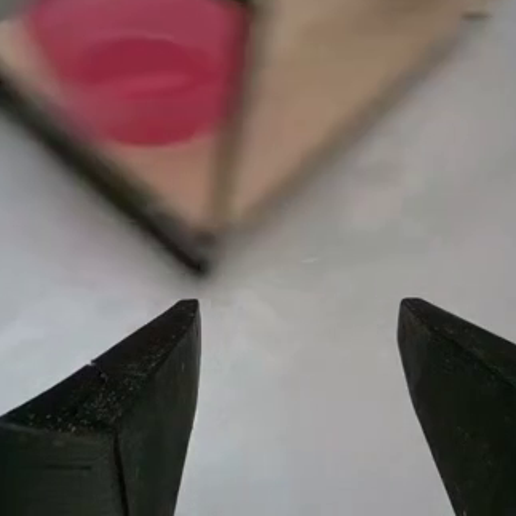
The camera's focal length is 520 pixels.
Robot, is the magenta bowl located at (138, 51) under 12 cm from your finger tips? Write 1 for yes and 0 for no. 0
